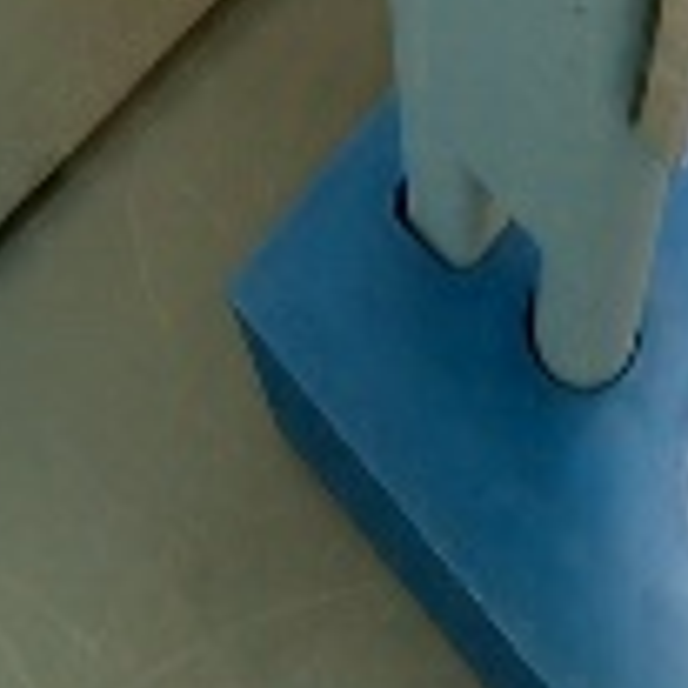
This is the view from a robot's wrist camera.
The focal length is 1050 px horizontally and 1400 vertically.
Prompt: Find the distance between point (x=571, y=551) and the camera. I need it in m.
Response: 0.179 m

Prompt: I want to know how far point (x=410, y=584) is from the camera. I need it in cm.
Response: 22.5 cm

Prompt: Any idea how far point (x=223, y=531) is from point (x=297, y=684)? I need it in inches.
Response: 1.3 in

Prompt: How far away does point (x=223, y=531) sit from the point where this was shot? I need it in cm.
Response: 25.0 cm

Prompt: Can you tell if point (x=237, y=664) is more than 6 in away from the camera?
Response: yes

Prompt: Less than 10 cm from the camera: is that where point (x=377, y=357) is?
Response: no

